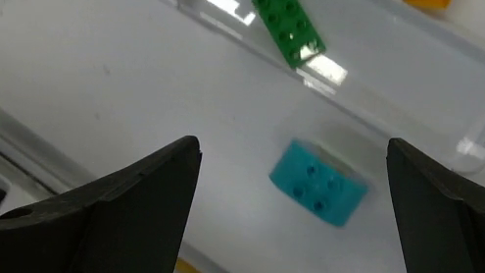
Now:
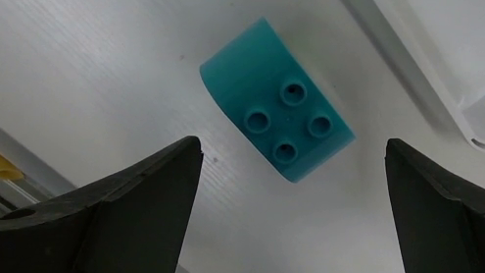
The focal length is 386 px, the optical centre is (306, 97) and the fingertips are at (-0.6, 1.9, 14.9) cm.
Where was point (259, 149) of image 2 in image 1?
[306, 208]
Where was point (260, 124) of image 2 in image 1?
[300, 193]
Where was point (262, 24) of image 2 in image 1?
[293, 140]
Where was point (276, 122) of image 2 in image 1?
[309, 190]
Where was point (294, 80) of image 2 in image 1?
[310, 163]
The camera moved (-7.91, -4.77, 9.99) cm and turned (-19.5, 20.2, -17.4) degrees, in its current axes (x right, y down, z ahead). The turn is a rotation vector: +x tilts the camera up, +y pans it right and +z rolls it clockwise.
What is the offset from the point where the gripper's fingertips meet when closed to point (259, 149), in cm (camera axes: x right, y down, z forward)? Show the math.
Same point in image 1: (306, 208)
Lens distortion: small
Corrected for the turn = (306, 208) rotated by (19.5, -20.2, 17.4) degrees = (152, 51)
Parallax in x = 152 - 259 = -107 px
Pixels from centre = 152 - 306 = -154 px
Depth = (focal length * move right - pixels from centre * move ahead) / parallax = (386 * (-7.91) - (-154) * 9.99) / (-107) = (-3053.26 - (-1538.46)) / (-107) = -1514.8 / (-107) = 14.2 cm
Right of the camera = (x - centre x) * depth / focal length = (259 - 306) * 14.2 / 386 = -1.7 cm
Down from the camera = (y - centre y) * depth / focal length = (149 - 97) * 14.2 / 386 = 1.9 cm
From the fingertips = (right, down, depth) - fingertips = (-1.7, 1.9, 14.2) - (-0.6, 1.9, 14.9) = (-1.1, 0.0, -0.7) cm
Between the fingers? yes
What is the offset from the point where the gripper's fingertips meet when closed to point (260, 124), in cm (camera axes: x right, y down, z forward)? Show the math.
Same point in image 1: (300, 193)
Lens distortion: small
Corrected for the turn = (300, 193) rotated by (19.5, -20.2, 17.4) degrees = (149, 34)
Parallax in x = 149 - 260 = -111 px
Pixels from centre = 149 - 306 = -157 px
Depth = (focal length * move right - pixels from centre * move ahead) / parallax = (386 * (-7.91) - (-157) * 9.99) / (-111) = (-3053.26 - (-1568.43)) / (-111) = -1484.83 / (-111) = 13.4 cm
Right of the camera = (x - centre x) * depth / focal length = (260 - 306) * 13.4 / 386 = -1.6 cm
Down from the camera = (y - centre y) * depth / focal length = (124 - 97) * 13.4 / 386 = 0.9 cm
From the fingertips = (right, down, depth) - fingertips = (-1.6, 0.9, 13.4) - (-0.6, 1.9, 14.9) = (-1.0, -1.0, -1.5) cm
Between the fingers? no
